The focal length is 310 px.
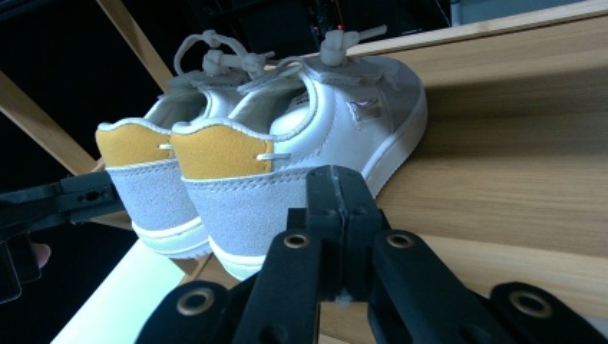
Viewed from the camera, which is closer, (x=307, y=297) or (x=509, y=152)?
(x=307, y=297)

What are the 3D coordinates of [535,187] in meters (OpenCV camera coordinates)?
(0.095, 0.006, 0.127)

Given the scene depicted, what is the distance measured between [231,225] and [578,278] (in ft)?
0.373

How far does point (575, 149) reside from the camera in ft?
0.439

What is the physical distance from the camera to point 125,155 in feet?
0.436

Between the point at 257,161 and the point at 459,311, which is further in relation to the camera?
the point at 257,161

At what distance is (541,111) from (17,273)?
273 mm

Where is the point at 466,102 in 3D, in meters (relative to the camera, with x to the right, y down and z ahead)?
(0.096, -0.041, 0.183)

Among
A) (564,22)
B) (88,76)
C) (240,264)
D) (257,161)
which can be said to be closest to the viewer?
(257,161)

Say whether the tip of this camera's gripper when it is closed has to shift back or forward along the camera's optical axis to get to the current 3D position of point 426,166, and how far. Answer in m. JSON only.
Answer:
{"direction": "forward", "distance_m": 0.045}

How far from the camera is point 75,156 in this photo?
28.9 cm

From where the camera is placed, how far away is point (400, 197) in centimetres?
14.7

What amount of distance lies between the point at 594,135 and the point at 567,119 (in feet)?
0.049

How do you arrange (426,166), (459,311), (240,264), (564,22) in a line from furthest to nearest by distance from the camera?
(564,22) → (426,166) → (240,264) → (459,311)

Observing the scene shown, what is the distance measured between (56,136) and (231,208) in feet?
0.859

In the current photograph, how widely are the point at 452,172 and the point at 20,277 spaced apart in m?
0.218

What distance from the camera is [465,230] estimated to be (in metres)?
0.124

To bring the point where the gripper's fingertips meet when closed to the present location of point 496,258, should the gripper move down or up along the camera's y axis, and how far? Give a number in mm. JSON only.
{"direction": "down", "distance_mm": 24}

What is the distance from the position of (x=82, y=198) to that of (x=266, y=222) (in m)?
0.108

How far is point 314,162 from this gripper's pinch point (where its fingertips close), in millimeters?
11

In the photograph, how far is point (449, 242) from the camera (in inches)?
4.74

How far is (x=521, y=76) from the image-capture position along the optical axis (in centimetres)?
18.2

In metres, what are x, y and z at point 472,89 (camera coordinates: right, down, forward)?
(0.104, -0.050, 0.190)

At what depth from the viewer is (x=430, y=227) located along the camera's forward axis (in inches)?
5.10

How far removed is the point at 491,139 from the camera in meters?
0.155

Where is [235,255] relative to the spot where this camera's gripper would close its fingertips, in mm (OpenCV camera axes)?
(-36, 27, 13)

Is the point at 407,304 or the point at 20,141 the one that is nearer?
the point at 407,304
